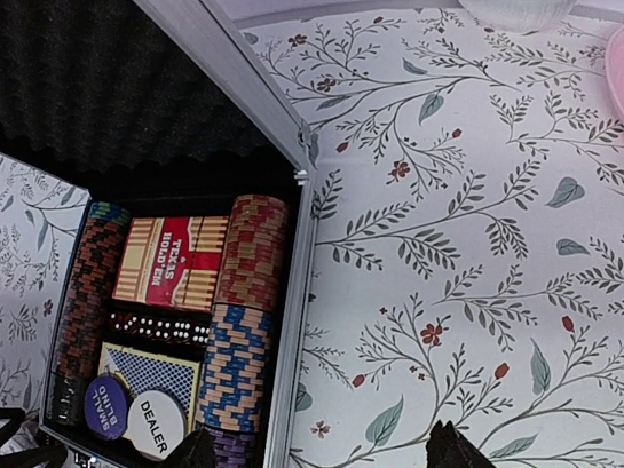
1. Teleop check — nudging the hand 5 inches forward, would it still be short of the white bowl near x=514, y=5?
yes
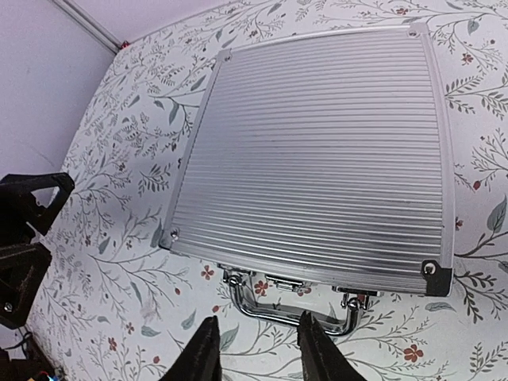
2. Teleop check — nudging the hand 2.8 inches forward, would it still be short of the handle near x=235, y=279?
yes
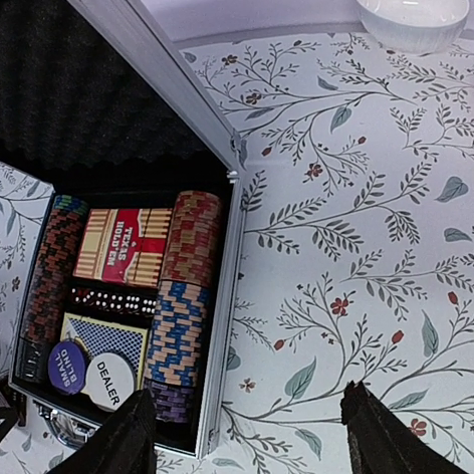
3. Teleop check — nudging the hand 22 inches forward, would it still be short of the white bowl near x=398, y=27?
no
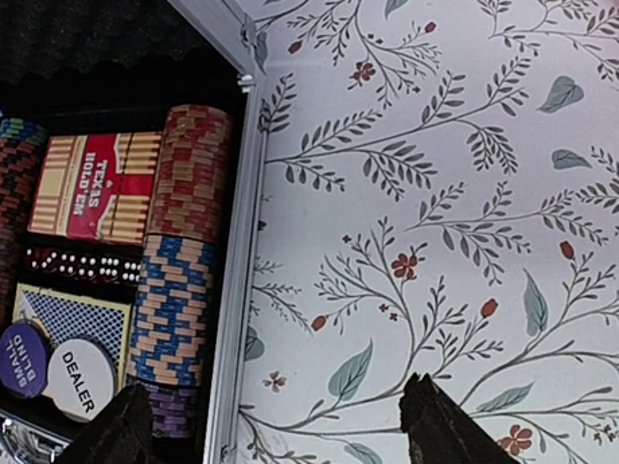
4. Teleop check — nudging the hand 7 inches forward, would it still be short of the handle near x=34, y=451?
no
